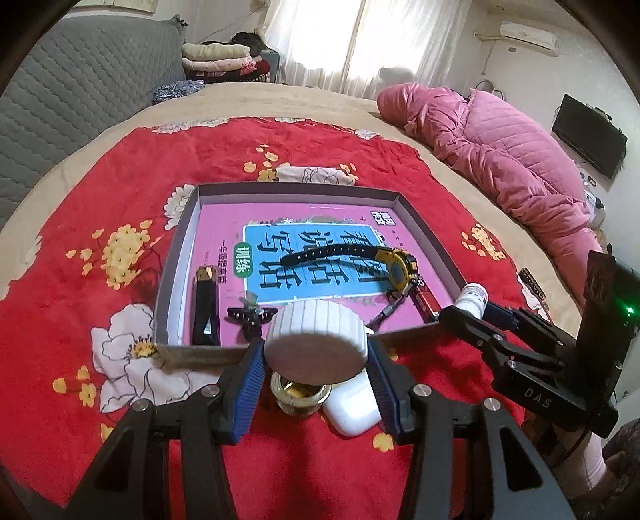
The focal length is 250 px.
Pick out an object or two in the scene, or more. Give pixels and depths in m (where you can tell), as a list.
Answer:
- grey quilted headboard (80,88)
- white earbud case (352,408): 0.165 m
- pink quilted coat (500,152): 0.565 m
- pink-and-blue booklet (224,224): 0.276 m
- small black clip (250,316): 0.189 m
- black-and-yellow wristwatch (400,268): 0.237 m

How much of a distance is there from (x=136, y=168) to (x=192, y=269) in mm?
308

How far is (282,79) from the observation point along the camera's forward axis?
1947 mm

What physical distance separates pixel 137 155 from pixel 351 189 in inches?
17.54

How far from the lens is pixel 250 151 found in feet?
1.286

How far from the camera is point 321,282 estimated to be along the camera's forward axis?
0.244 metres

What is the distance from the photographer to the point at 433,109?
701mm

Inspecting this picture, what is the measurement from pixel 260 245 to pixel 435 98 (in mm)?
973

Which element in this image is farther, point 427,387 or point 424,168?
point 424,168

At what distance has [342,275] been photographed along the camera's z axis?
25.6 cm

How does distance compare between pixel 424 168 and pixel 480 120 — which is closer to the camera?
pixel 424 168

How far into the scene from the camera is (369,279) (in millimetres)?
259

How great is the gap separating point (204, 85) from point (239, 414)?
1.740m

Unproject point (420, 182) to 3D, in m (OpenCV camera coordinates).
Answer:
(0.227, -0.214, 0.479)

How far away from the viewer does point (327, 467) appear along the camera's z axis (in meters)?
0.139

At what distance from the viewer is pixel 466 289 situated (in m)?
0.179

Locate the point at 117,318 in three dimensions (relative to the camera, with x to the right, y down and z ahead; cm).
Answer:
(-18.1, 3.5, 16.6)

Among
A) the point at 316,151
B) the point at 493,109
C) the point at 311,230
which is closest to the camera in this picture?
the point at 311,230
